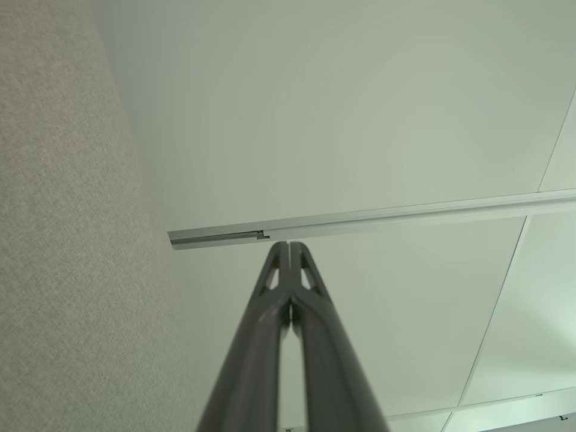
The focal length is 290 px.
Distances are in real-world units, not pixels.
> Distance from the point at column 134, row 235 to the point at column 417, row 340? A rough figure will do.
103 cm
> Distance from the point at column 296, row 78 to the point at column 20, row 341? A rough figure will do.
59 cm
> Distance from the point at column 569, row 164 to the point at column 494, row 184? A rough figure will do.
21 cm
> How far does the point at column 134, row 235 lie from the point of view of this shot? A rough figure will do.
32 cm
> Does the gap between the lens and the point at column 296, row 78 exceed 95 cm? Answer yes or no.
no
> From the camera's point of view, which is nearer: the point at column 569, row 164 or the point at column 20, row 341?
the point at column 20, row 341
